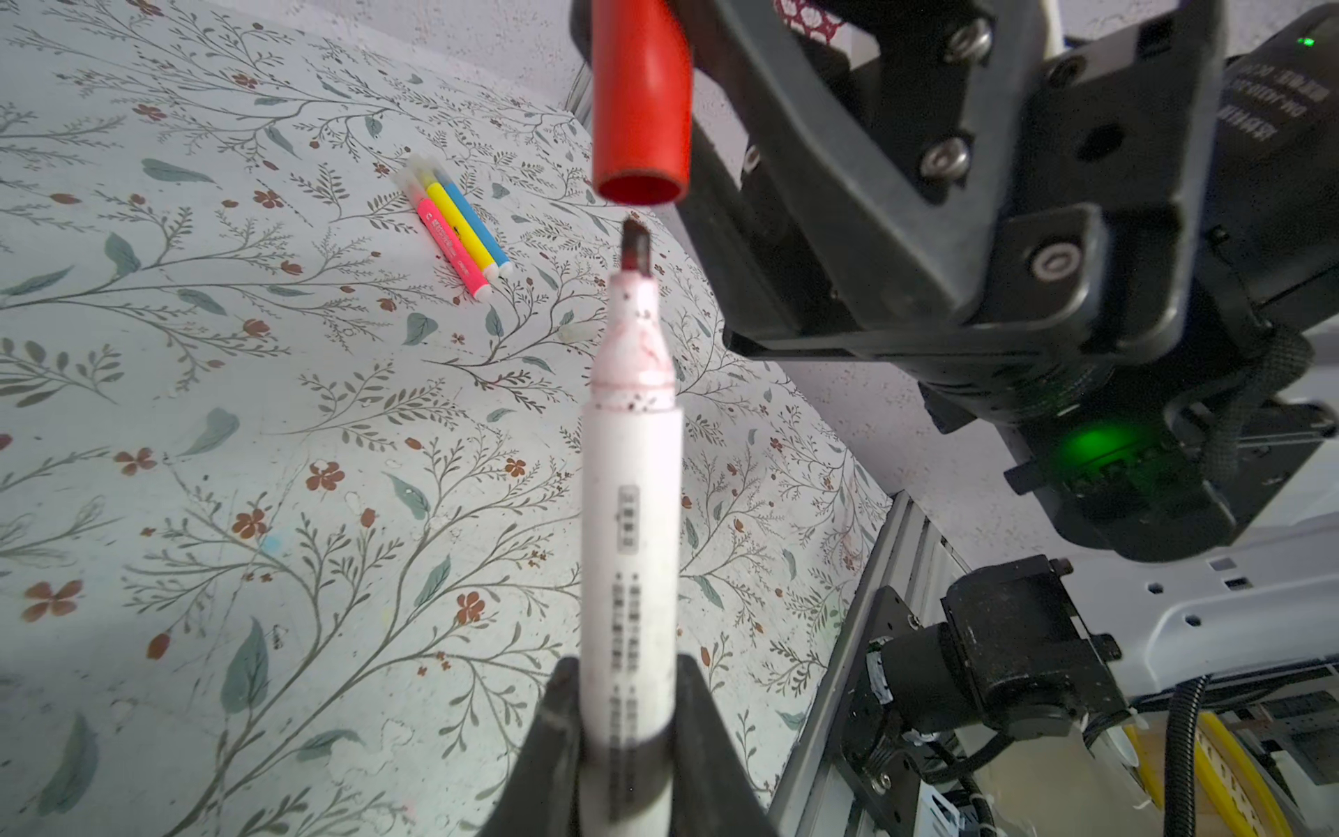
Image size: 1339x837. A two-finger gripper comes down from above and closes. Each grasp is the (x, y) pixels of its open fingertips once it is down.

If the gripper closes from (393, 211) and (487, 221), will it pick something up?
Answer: Yes

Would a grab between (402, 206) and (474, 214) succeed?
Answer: Yes

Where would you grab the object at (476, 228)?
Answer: [[411, 242], [504, 243]]

